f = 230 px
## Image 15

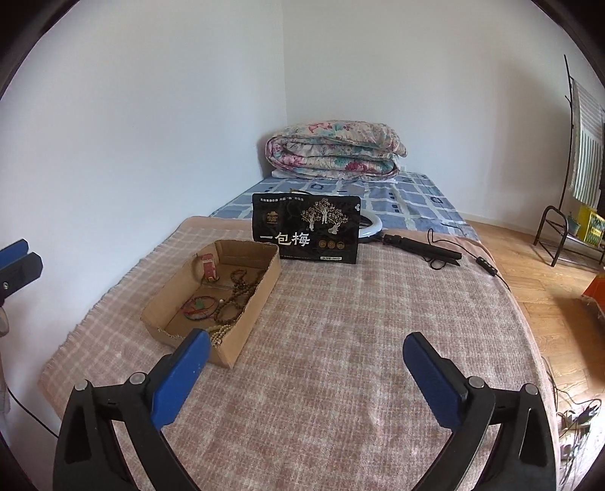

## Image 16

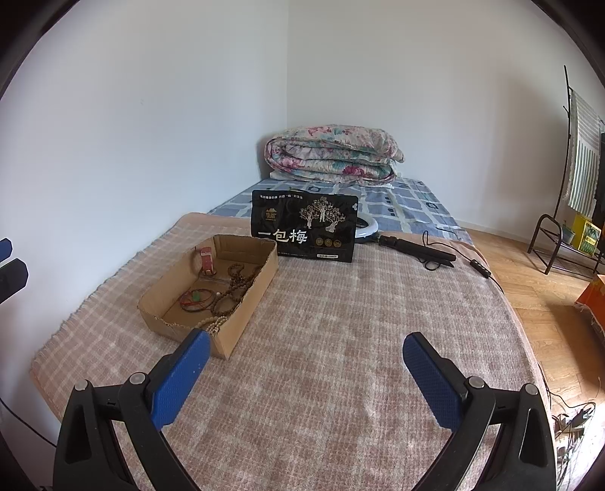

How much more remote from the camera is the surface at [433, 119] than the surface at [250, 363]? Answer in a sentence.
Seen from the camera, the surface at [433, 119] lies further off than the surface at [250, 363] by about 92.5 centimeters.
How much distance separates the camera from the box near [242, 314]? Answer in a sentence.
The photo places the box near [242, 314] at a depth of 32.9 centimeters.
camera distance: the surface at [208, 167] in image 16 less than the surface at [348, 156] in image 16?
yes
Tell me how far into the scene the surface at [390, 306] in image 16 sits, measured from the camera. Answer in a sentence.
The distance between the camera and the surface at [390, 306] in image 16 comes out to 39.8 centimeters.
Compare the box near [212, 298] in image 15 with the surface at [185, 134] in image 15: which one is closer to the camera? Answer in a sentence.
Comparing the box near [212, 298] in image 15 and the surface at [185, 134] in image 15, the smaller distance from the camera belongs to the box near [212, 298] in image 15.
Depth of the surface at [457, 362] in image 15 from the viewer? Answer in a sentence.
Measured from the camera, the surface at [457, 362] in image 15 is 28.0 centimeters away.
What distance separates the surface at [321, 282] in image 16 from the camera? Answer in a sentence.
The distance from the camera to the surface at [321, 282] in image 16 is 45.7 centimeters.
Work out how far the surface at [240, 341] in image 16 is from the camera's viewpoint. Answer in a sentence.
The scene depth at the surface at [240, 341] in image 16 is 33.2 centimeters.
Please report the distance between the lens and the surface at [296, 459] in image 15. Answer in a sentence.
Looking through the camera, the surface at [296, 459] in image 15 is about 19.5 centimeters away.
